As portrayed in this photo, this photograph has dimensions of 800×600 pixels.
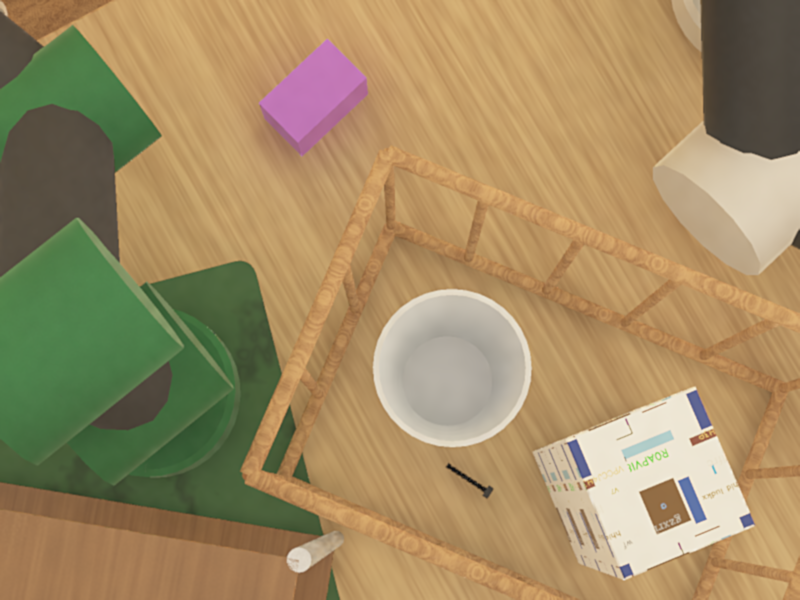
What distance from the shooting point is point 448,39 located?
36.31 inches

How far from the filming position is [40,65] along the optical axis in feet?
2.53

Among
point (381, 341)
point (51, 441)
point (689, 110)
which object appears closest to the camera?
point (51, 441)

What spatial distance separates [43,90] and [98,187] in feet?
0.25

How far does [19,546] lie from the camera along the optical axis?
0.57 m

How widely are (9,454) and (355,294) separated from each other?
0.792ft

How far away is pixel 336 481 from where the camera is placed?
886mm

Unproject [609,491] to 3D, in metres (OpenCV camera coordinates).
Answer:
(0.099, 0.091, 0.700)

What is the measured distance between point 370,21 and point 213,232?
165mm

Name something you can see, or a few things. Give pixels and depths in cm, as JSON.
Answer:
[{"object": "block", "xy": [314, 97], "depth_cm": 88.0}, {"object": "bolt", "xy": [470, 480], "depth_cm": 87.8}]

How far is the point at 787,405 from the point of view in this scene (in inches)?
35.08

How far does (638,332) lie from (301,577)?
248 mm

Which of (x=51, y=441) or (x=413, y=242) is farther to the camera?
(x=413, y=242)

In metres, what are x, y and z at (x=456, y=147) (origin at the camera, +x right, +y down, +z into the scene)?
(0.035, -0.094, 0.913)

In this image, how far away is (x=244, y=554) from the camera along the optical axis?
0.57 metres

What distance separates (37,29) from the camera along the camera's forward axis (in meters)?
1.49

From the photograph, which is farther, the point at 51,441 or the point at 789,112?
the point at 789,112

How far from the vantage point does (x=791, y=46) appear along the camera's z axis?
28.87 inches
